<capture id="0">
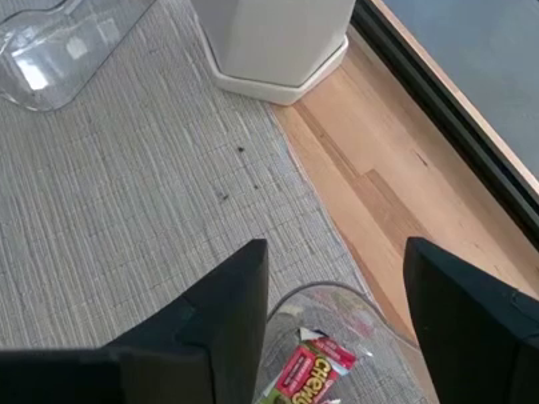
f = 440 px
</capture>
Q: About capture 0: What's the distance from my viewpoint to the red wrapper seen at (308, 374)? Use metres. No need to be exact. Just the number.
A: 0.26
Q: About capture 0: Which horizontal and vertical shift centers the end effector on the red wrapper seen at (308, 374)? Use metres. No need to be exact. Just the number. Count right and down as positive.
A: [0.00, 0.15]
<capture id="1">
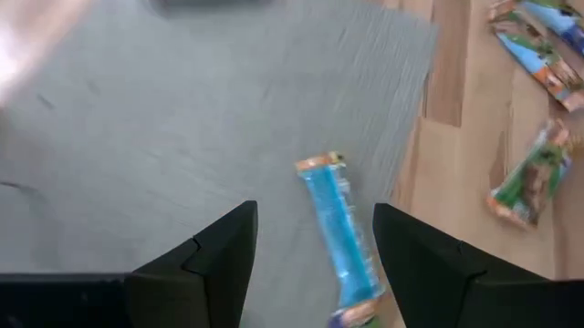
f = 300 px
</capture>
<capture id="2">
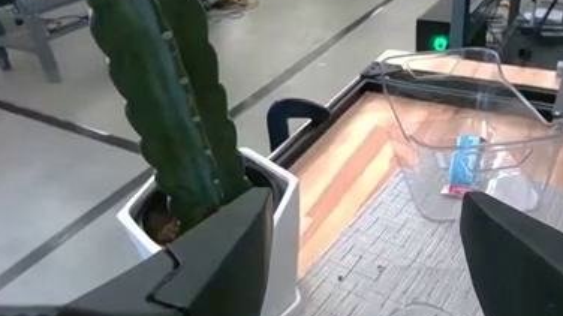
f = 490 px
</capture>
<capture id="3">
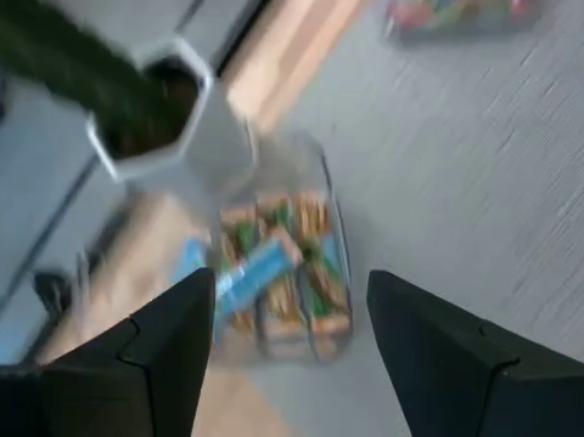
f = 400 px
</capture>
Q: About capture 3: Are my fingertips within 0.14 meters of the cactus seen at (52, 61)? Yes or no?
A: no
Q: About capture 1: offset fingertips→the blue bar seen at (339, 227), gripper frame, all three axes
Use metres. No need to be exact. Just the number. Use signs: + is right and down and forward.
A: [0.03, 0.07, 0.11]
